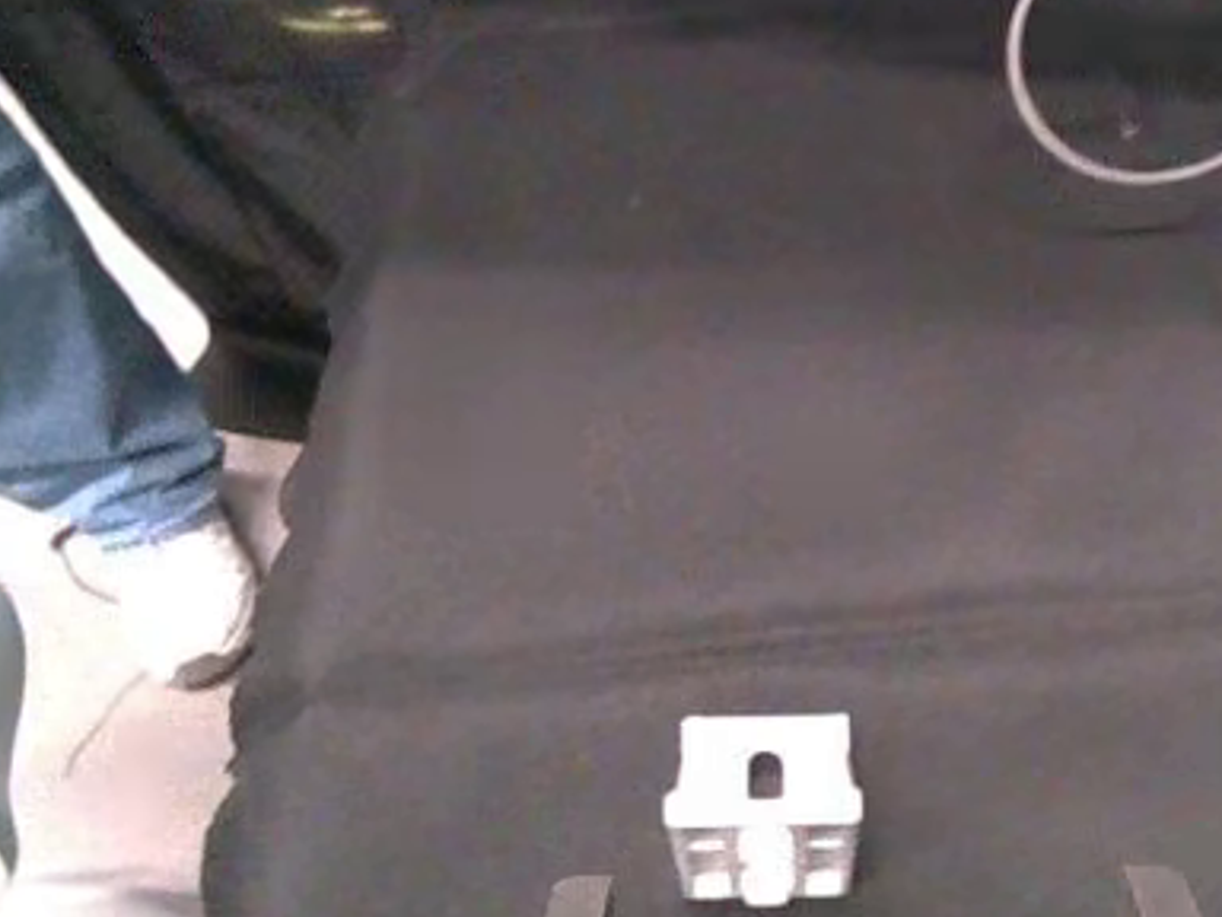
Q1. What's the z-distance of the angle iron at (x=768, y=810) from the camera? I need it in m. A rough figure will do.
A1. Roughly 0.23 m.

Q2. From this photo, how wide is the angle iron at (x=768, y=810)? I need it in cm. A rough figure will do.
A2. Somewhere near 4 cm.

